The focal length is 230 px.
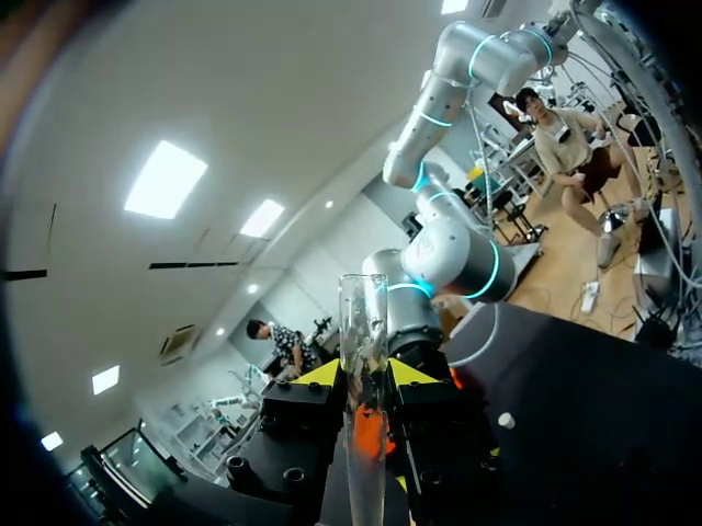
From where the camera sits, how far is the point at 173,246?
5.801 ft

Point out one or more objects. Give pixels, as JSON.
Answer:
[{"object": "clear glass test tube", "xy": [362, 318]}]

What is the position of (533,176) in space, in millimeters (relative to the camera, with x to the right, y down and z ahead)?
(3076, -1767, 3093)

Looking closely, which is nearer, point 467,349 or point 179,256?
point 467,349

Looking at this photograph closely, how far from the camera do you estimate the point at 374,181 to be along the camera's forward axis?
17.278 feet

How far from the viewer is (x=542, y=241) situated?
193.2cm

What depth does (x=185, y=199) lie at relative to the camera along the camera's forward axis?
1.542m

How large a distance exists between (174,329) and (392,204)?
512.6cm

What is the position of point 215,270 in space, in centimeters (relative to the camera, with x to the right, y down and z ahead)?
(-210.4, -6.7, 285.6)

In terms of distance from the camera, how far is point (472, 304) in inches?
69.26

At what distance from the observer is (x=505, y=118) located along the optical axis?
156.59 inches

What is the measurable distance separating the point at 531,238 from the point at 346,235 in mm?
3914

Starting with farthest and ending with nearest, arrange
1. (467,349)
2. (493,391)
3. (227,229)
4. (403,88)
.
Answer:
(403,88), (227,229), (467,349), (493,391)

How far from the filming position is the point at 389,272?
359mm

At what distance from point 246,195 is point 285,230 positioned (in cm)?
148.1

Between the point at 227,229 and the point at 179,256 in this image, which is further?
the point at 227,229

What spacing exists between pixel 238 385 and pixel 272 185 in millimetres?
4887

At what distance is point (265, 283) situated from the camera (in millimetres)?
5024
